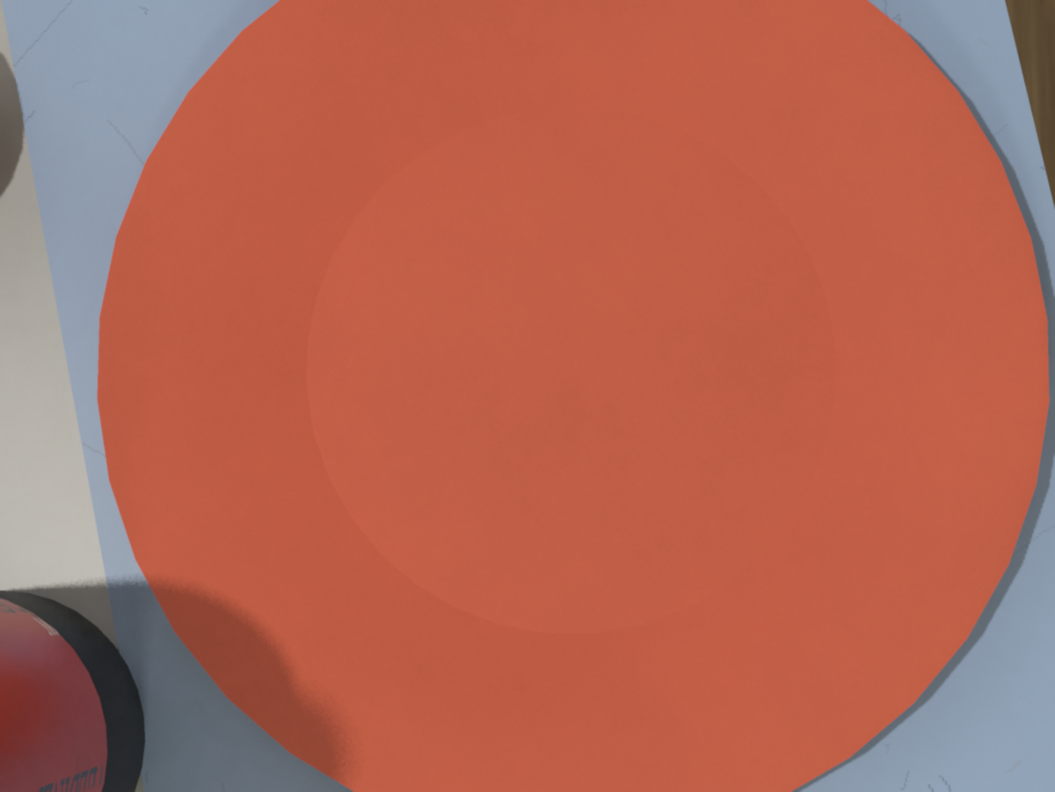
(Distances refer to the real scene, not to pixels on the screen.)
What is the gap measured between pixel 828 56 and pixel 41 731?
0.832 feet

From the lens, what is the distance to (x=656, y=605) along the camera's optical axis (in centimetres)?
48.3

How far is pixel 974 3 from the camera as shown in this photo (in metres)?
0.501

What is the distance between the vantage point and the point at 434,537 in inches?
19.15

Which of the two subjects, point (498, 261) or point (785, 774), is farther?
point (498, 261)

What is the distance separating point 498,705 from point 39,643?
115mm

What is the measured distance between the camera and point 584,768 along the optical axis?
0.469m

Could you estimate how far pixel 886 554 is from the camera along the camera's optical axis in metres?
0.475

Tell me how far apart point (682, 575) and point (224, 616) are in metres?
0.116

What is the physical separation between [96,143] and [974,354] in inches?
9.26

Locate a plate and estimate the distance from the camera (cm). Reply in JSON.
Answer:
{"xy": [573, 386], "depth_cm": 48.9}

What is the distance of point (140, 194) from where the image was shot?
1.579 ft

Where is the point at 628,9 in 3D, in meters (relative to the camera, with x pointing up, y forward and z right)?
(0.100, 0.491, 0.026)

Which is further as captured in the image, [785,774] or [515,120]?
[515,120]

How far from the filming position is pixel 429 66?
493 mm

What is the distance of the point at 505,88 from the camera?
0.496 metres

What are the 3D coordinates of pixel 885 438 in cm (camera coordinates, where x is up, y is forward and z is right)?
(-1.1, 48.1, 9.1)
